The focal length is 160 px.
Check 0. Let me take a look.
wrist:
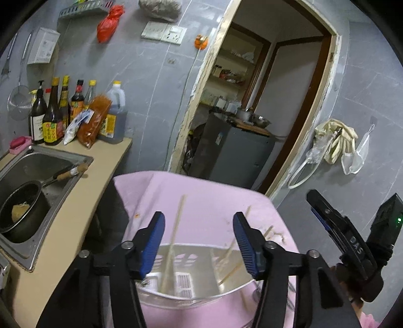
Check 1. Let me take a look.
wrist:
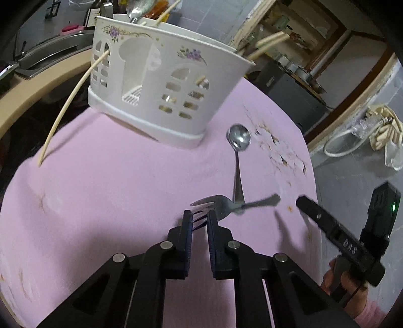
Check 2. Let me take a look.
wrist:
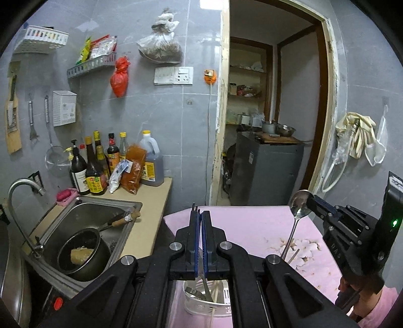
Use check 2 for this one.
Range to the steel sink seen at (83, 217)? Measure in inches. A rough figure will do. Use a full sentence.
Along the camera's viewing axis, the steel sink seen at (83, 217) is 21 inches out.
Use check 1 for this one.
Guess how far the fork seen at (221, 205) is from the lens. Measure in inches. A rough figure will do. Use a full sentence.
The fork seen at (221, 205) has a depth from the camera of 7 inches.
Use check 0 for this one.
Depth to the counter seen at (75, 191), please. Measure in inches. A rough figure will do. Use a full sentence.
The range from the camera to the counter seen at (75, 191) is 12 inches.
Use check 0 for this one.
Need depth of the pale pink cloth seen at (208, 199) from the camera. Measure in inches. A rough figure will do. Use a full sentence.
The camera depth at the pale pink cloth seen at (208, 199) is 18 inches.
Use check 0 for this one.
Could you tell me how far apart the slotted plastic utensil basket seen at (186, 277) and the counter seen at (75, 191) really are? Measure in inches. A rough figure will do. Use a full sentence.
Going straight from the slotted plastic utensil basket seen at (186, 277) to the counter seen at (75, 191) covers 13 inches.
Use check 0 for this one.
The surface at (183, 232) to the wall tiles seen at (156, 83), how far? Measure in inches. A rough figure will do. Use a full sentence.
The actual distance between the surface at (183, 232) and the wall tiles seen at (156, 83) is close to 22 inches.
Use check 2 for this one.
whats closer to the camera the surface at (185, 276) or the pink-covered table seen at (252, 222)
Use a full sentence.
From the camera's viewpoint, the closer of the surface at (185, 276) and the pink-covered table seen at (252, 222) is the surface at (185, 276).
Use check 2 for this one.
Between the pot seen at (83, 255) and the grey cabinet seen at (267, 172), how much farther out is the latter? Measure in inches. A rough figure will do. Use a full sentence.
Measured from the camera, the grey cabinet seen at (267, 172) sits behind the pot seen at (83, 255) by 32 inches.
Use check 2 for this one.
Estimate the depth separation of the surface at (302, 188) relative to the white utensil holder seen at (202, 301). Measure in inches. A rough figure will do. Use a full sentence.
The surface at (302, 188) sits deeper in the scene than the white utensil holder seen at (202, 301), by 31 inches.
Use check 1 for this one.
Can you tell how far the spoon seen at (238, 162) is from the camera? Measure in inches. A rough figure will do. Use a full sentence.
The camera sees the spoon seen at (238, 162) at a depth of 9 inches.
